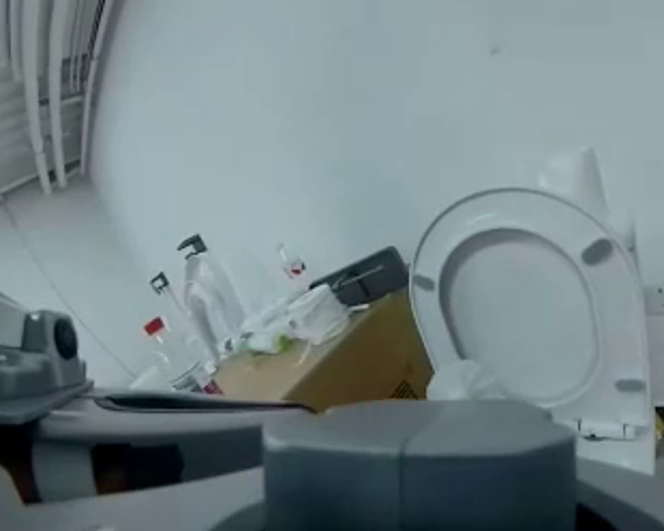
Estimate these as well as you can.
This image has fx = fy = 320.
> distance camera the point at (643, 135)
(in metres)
0.377
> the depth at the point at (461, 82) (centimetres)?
58.4
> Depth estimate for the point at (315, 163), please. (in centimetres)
96.4
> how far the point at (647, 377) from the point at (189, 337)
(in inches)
88.2
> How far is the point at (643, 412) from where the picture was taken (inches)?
10.9
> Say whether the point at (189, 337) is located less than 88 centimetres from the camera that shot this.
no
